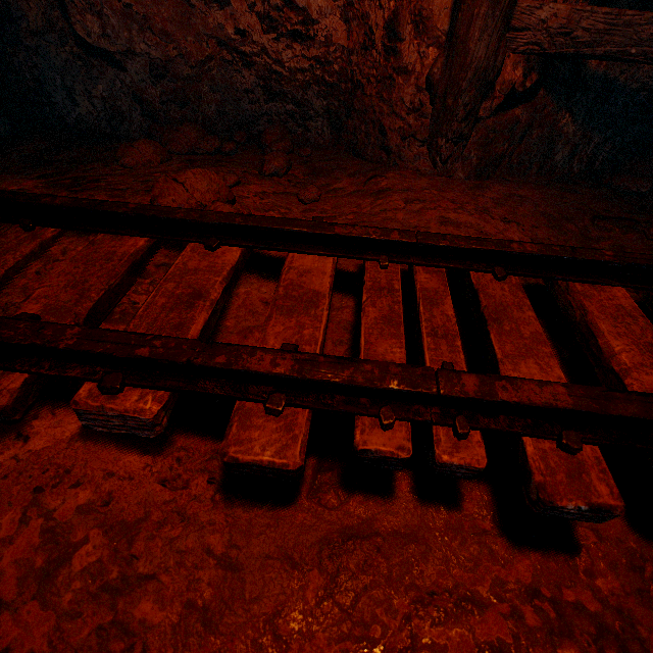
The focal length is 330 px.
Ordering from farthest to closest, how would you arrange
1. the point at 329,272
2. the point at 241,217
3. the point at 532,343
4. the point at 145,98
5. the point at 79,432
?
the point at 145,98 → the point at 241,217 → the point at 329,272 → the point at 532,343 → the point at 79,432

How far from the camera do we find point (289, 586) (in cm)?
80

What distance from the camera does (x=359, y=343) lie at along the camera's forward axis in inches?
42.7

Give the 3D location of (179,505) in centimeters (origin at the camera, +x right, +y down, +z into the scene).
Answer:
(-41, 49, 90)

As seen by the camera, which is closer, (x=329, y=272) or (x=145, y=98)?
(x=329, y=272)

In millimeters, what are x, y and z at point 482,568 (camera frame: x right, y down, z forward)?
(409, 637, 858)

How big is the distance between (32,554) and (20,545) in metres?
0.04

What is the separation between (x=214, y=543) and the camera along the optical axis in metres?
0.86

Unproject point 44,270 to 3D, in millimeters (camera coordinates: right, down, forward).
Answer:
(-1150, -227, 1331)

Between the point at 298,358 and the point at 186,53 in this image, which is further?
the point at 186,53

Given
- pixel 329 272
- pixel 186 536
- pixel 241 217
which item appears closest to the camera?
pixel 186 536

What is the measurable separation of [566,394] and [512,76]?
8.27ft

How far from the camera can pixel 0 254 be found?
1292 mm

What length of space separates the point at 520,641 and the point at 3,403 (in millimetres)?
1414

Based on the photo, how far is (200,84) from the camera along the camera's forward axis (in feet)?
9.21

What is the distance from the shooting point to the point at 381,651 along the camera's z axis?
2.41 ft

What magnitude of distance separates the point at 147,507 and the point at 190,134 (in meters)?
2.71

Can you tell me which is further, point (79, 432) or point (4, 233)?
point (4, 233)

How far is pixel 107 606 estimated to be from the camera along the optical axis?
0.77 meters

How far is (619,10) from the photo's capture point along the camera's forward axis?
79.5 inches

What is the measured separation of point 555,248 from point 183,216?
1547 millimetres

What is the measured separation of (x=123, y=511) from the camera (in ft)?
2.92

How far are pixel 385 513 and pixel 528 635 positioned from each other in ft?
1.30
